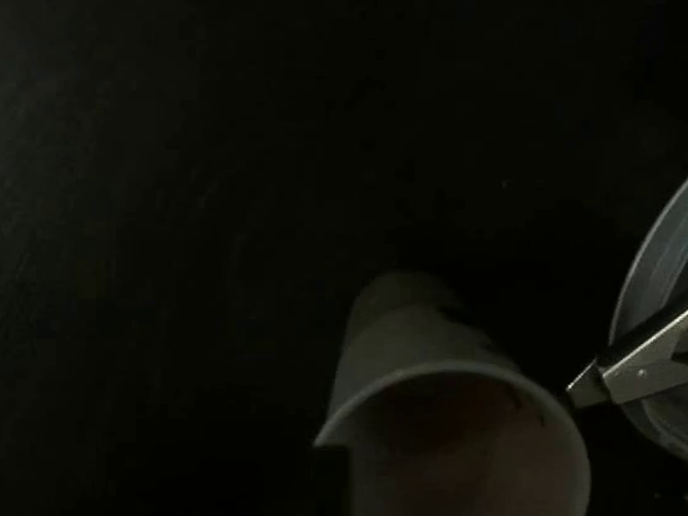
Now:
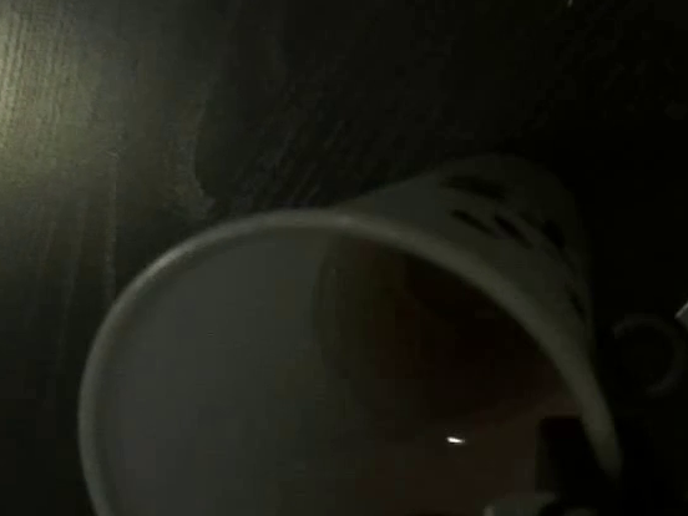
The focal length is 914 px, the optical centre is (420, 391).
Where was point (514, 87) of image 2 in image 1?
[456, 233]
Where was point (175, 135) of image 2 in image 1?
[217, 250]
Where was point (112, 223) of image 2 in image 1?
[160, 309]
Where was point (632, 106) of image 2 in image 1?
[529, 248]
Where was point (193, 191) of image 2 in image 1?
[227, 289]
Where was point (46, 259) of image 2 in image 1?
[103, 333]
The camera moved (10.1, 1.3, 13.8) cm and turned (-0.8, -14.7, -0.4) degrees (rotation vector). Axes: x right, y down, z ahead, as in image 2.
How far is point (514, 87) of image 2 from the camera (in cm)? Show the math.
Match in image 1: (456, 233)
Lens distortion: small
With the camera's turn undone = (456, 233) rotated by (0.8, 14.7, 0.4) degrees = (700, 213)
Shift in x = 700 − 514 = 186 px
Pixels from centre = 700 − 420 = 280 px
Depth = (focal length × move right − pixels from centre × move ahead) ÷ shift = (914 × 10.1 − 280 × 13.8) ÷ 186 = (9231.4 − 3864) ÷ 186 = 5367.4 ÷ 186 = 28.9 cm
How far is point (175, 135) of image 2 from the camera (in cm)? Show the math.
Match in image 1: (217, 250)
Lens distortion: small
With the camera's turn undone = (217, 250) rotated by (0.8, 14.7, 0.4) degrees = (456, 240)
Shift in x = 456 − 175 = 281 px
Pixels from centre = 456 − 420 = 36 px
Depth = (focal length × move right − pixels from centre × move ahead) ÷ shift = (914 × 10.1 − 36 × 13.8) ÷ 281 = (9231.4 − 496.8) ÷ 281 = 8734.6 ÷ 281 = 31.1 cm
